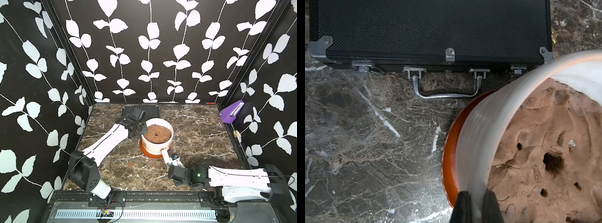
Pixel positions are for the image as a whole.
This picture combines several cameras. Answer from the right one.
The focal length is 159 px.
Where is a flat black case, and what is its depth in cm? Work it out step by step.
Pixel: (426, 12)
Edges: (309, 32), (551, 32)
Apparent span = 551 - 309 = 242 px
Actual span: about 29.4 cm
Depth = focal length * actual span / apparent span = 159 * 29.4 / 242 = 19.3 cm
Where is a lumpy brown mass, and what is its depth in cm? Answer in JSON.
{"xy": [560, 167], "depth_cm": 13.4}
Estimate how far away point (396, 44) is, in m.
0.186
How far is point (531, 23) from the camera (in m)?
0.225
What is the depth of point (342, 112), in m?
0.223
